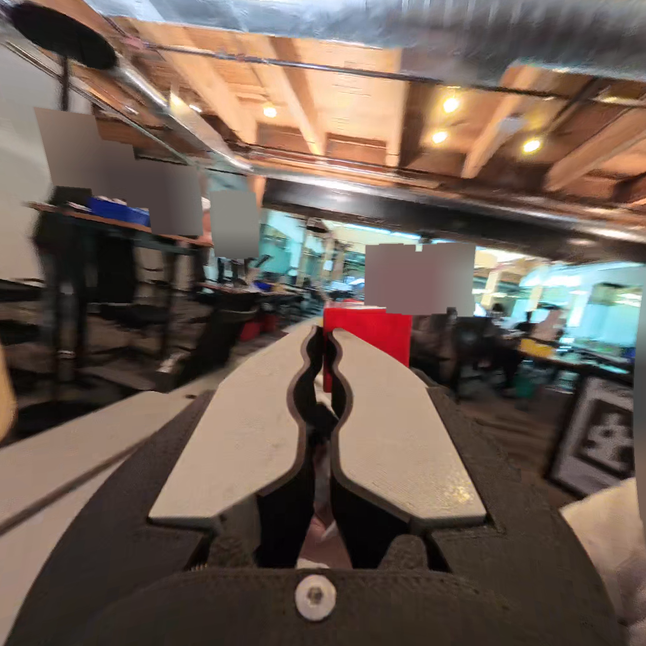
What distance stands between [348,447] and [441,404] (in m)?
0.029

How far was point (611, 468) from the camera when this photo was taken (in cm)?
72.4

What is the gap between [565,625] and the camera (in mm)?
46

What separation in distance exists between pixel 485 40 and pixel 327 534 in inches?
110.11

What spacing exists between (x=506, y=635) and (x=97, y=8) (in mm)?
3790

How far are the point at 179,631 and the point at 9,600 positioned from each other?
48.8 cm

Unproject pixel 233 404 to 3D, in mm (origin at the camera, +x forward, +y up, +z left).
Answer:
(88, -22, 23)

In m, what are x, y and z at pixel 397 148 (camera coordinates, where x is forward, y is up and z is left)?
(5.226, 2.405, -1.070)

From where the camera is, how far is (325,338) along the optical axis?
126mm

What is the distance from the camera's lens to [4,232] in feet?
14.470

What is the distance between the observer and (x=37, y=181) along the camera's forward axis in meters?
4.735

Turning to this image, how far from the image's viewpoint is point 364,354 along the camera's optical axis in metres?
0.109

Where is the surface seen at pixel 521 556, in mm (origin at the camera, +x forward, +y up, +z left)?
(55, -39, -33)

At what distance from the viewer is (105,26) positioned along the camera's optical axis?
153.54 inches

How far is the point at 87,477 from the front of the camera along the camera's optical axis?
54.7 cm

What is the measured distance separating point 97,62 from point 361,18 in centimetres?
146.5

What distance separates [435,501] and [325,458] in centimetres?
19.6

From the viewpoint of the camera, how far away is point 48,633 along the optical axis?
4.5cm
